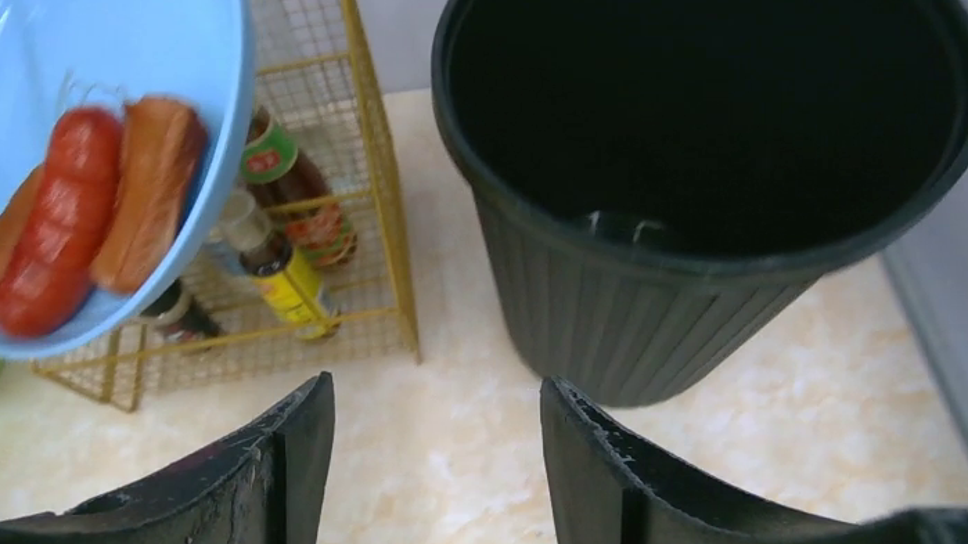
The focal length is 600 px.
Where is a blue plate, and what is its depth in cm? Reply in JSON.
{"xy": [29, 42], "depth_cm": 25.9}
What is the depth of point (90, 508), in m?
0.072
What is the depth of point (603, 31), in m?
0.376
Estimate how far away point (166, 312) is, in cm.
41.4
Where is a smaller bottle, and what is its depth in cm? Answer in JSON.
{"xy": [290, 284], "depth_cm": 40.6}
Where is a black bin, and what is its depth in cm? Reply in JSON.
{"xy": [738, 108], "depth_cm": 38.8}
